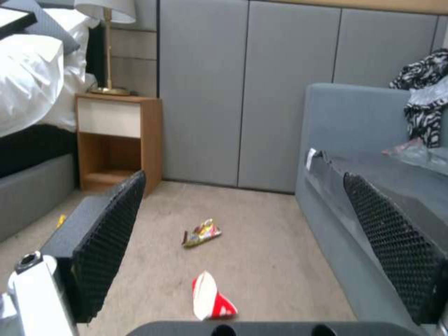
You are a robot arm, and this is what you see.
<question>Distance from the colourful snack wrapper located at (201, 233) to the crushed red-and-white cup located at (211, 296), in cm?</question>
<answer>Just about 37.8 cm.</answer>
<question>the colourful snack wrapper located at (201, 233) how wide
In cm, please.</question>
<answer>About 6.8 cm.</answer>
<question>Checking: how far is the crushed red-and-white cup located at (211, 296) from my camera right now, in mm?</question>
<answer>Roughly 609 mm from the viewpoint.</answer>
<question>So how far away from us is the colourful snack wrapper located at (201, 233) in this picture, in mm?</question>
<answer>About 978 mm from the camera.</answer>
